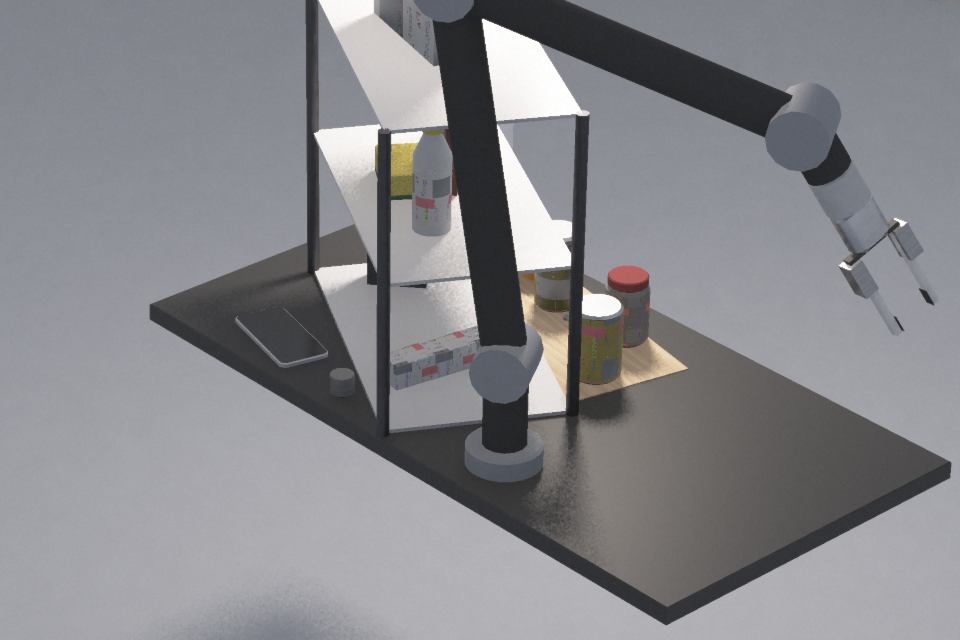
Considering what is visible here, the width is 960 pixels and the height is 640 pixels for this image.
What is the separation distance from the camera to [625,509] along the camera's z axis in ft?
15.254

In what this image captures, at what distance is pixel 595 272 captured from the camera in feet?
22.461

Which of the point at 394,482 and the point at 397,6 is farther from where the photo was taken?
the point at 394,482

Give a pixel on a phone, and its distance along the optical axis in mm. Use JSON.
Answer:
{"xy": [281, 337], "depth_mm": 5026}

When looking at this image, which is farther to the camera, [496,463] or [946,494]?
[946,494]

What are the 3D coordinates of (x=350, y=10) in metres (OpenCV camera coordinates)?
(-0.182, -0.434, 4.924)

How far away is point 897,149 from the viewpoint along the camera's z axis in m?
7.351

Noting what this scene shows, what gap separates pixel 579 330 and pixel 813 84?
1.962 ft

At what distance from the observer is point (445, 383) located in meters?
4.921

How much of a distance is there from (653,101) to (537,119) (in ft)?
9.604

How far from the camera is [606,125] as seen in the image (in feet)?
24.370

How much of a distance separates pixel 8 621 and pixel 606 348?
1.344m

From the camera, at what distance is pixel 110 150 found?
7.281 meters

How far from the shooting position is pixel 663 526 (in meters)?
4.614

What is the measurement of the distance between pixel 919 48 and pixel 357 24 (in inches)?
123.79

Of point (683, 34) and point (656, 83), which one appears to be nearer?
point (656, 83)

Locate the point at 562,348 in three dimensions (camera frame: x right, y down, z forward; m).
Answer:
(0.118, 0.041, 5.026)

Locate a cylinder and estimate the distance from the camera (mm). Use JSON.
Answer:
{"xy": [342, 382], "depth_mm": 4883}

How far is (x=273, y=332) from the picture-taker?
16.530 feet
